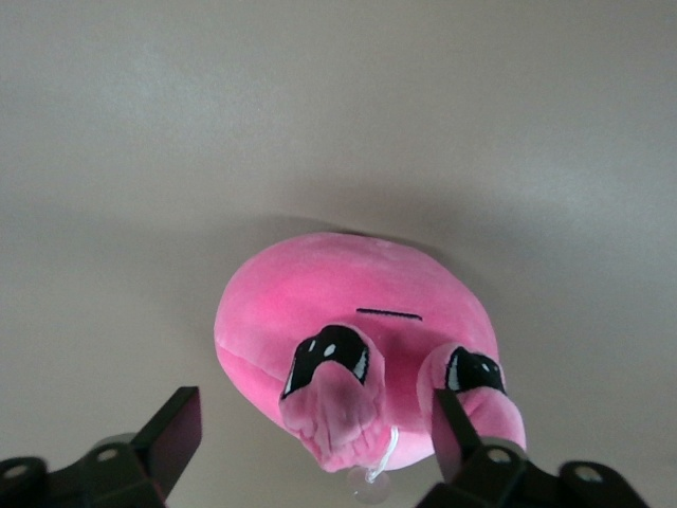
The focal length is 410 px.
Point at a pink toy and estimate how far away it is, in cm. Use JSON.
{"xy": [340, 328], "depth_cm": 19.3}
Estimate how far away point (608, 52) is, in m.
0.308
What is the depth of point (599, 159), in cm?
32.6
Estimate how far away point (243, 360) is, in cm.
22.8
